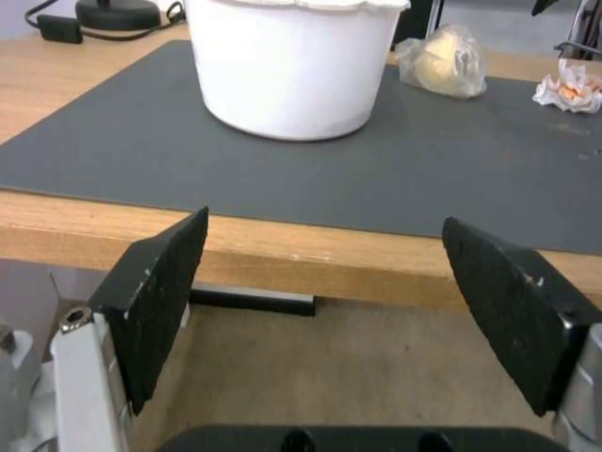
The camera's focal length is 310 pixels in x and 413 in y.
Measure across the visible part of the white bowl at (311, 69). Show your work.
True size ≈ 17.3 cm
Edge pixels: (197, 69), (383, 69)
Apparent size = 383 − 197 = 186 px
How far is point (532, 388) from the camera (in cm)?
8.2
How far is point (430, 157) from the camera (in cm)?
28.4
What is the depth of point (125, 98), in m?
0.31
